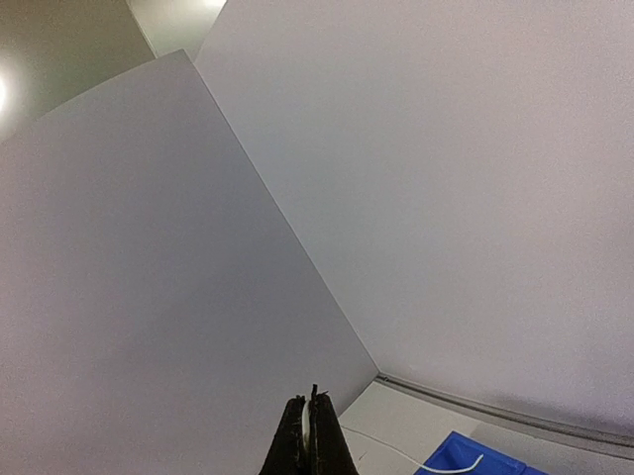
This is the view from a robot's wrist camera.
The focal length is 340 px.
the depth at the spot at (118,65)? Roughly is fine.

approximately 31 in

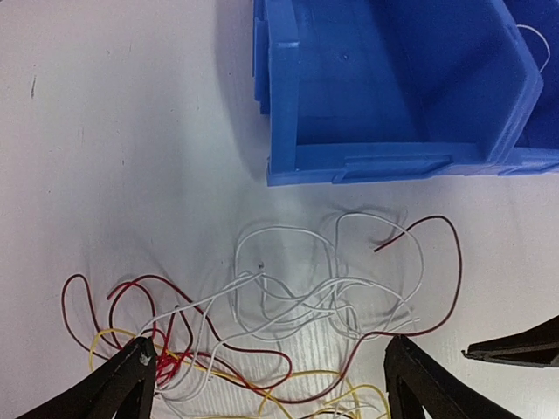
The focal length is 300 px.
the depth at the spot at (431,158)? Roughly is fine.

approximately 6 in

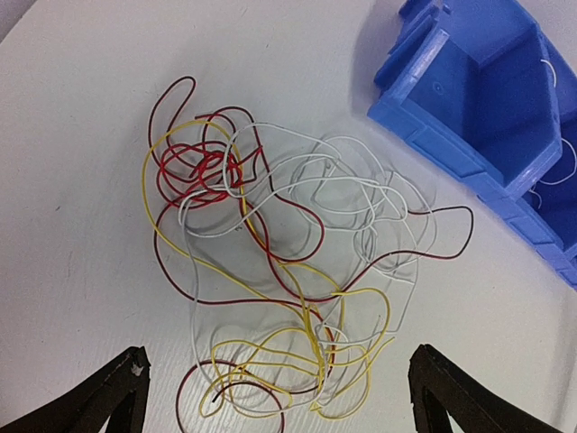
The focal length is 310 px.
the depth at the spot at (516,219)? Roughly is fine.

approximately 10 in

